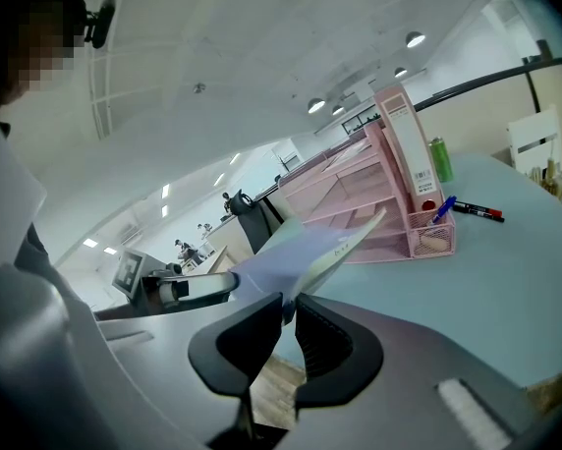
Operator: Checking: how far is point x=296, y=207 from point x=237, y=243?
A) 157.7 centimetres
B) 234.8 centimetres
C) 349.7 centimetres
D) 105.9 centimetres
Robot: A
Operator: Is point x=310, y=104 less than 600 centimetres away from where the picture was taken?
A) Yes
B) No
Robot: A
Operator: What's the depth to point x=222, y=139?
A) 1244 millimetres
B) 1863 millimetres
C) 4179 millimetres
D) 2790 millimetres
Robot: D
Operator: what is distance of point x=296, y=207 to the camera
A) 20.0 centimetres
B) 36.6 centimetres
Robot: B
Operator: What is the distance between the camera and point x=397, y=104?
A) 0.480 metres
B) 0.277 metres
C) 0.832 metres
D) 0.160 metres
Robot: D
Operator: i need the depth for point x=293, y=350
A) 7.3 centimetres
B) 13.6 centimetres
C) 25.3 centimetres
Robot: C
